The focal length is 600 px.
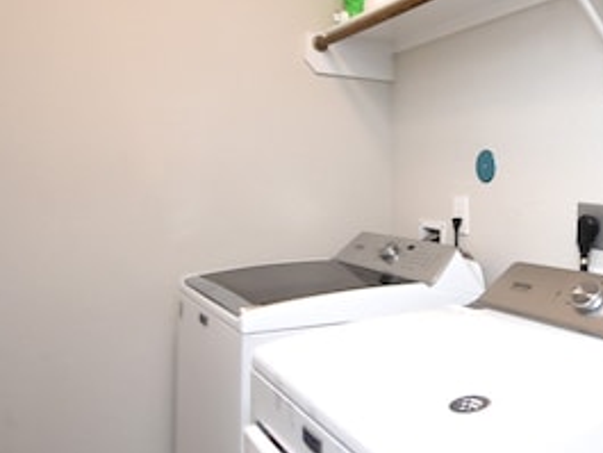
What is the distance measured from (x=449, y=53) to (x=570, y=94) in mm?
682

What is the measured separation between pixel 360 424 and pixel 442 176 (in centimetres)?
145

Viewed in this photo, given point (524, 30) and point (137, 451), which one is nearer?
point (524, 30)

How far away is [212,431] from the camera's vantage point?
167 cm

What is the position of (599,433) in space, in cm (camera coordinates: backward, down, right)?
(-69, 26, 37)

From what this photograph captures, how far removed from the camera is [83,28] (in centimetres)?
216

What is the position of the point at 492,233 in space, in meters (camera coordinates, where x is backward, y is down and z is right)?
(-1.80, 0.02, 0.61)

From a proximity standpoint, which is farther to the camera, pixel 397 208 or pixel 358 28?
pixel 397 208

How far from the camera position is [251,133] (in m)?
2.33

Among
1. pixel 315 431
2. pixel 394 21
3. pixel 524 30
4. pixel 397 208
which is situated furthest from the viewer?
pixel 397 208

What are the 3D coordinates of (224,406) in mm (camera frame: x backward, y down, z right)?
(-1570, 432, -162)

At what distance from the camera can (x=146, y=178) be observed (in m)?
2.24

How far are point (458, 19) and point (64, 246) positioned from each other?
58.5 inches

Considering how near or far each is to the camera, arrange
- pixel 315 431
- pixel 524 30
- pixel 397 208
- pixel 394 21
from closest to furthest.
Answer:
pixel 315 431
pixel 524 30
pixel 394 21
pixel 397 208

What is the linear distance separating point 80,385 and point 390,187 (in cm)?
129

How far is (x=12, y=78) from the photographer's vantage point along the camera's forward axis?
83.5 inches

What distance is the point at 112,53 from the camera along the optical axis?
2187 mm

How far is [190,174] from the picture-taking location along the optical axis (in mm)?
2272

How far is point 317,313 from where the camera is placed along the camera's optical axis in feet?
5.03

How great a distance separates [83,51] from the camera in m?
2.17

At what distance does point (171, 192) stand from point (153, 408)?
0.75 m

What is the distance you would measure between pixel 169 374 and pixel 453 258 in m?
1.14
